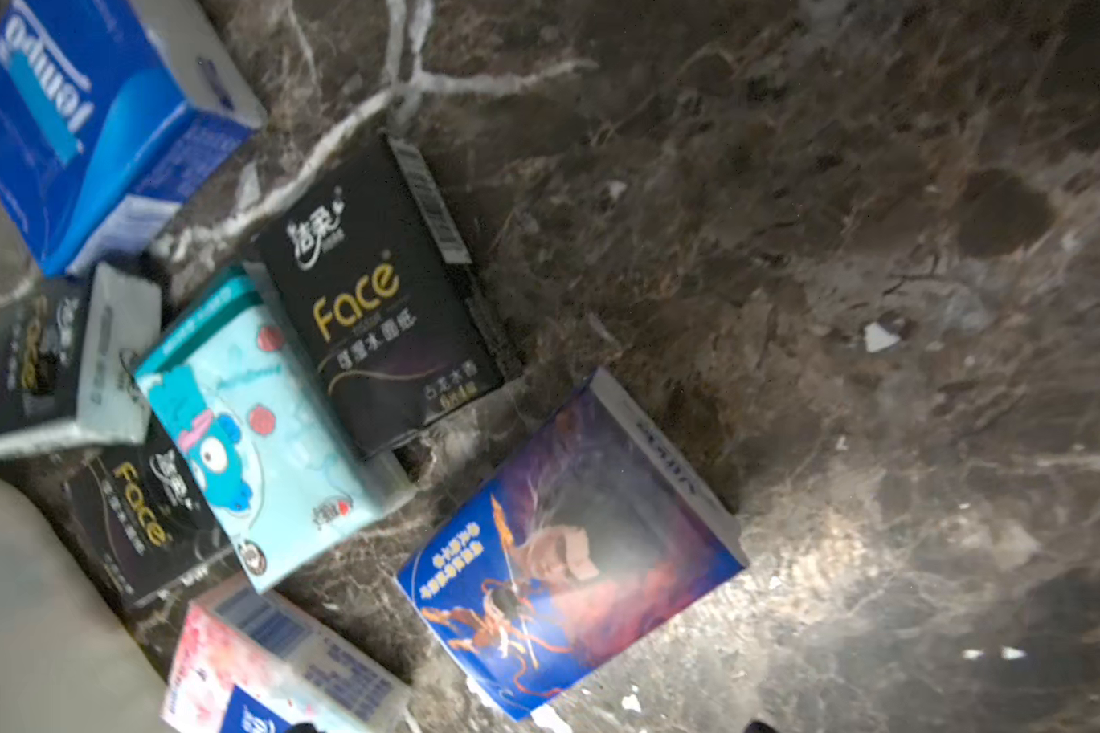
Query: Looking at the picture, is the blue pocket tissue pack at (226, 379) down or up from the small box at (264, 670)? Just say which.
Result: Up.
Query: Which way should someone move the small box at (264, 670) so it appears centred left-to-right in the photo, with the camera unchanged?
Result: Right.
